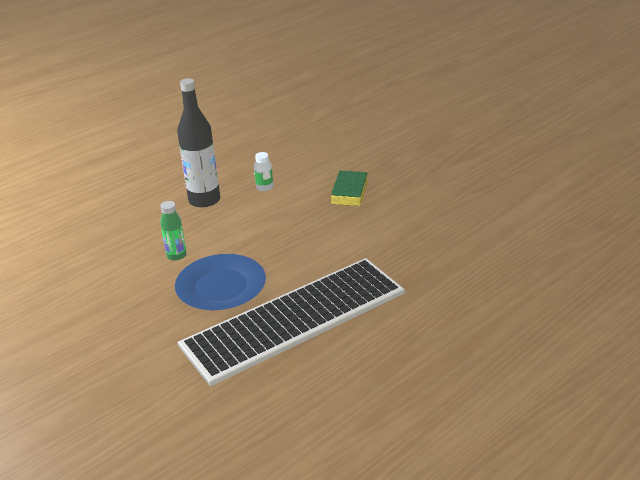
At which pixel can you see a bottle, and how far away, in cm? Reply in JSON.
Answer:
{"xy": [263, 172], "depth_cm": 197.0}

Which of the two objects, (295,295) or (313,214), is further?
(313,214)

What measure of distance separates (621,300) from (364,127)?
88.2cm

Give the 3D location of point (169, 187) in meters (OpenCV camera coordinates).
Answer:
(-0.366, -0.128, 2.033)

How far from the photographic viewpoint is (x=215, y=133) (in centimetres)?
225.0

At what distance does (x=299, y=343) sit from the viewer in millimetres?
1553

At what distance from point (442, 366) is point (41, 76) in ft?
5.657

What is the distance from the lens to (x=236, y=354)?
151.6cm

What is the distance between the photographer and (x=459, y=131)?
7.209 ft

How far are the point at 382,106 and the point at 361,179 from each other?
17.46 inches

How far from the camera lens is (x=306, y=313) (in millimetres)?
1605

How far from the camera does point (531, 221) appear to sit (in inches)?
72.68

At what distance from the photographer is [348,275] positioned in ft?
5.546

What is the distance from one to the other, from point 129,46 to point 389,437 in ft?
6.125

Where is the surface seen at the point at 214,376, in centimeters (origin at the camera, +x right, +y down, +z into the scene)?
(-18.6, 24.1, 147.6)

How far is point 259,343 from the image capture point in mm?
1537

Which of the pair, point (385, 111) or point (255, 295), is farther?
point (385, 111)

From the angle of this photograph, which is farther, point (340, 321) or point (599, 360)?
point (340, 321)
